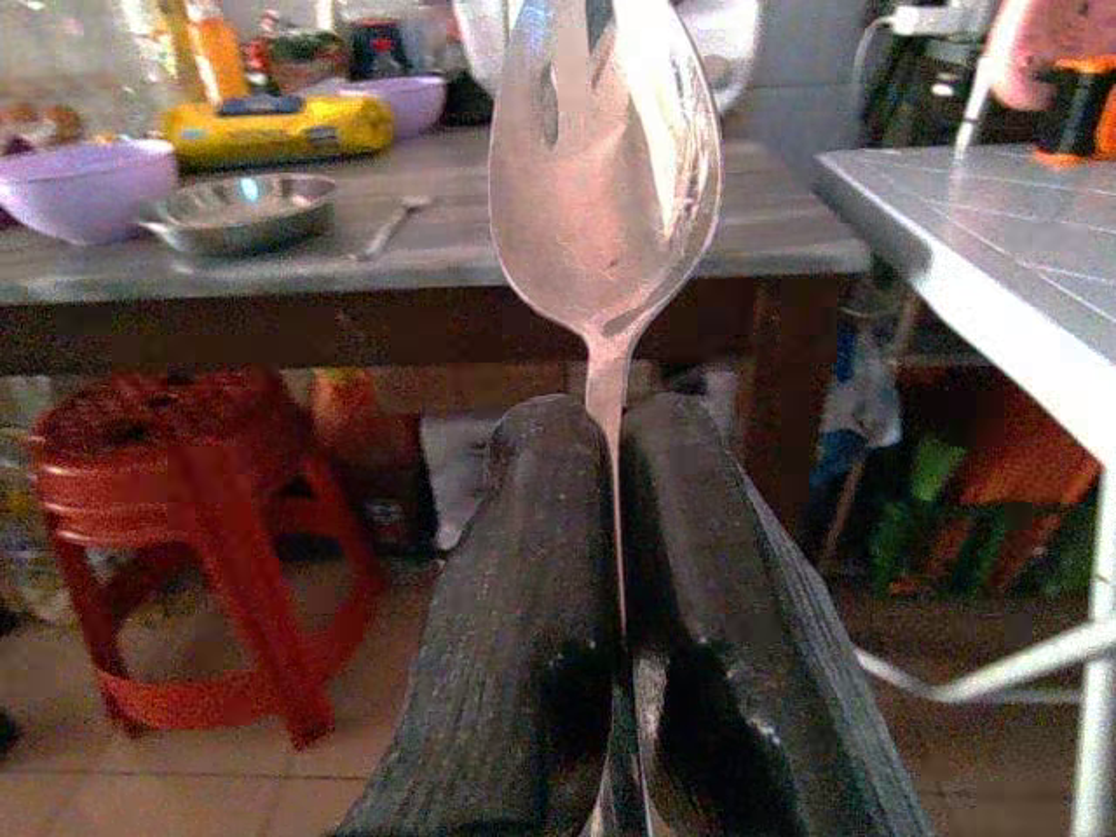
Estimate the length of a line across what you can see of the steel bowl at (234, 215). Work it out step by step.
Real size ≈ 13.4 cm
Opposite edges: (142, 226), (331, 205)
Size in the image = √((331 - 142)² + (226 - 205)²) = 190 px
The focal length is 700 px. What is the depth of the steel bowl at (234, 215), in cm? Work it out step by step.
Depth = focal length × real size / size in the image = 700 × 13.4 / 190 = 49.4 cm
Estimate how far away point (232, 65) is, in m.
0.859
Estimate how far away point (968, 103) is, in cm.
69.4
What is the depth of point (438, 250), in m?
0.491
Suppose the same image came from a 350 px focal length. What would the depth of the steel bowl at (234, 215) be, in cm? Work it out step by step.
Depth = focal length × real size / size in the image = 350 × 13.4 / 190 = 24.7 cm
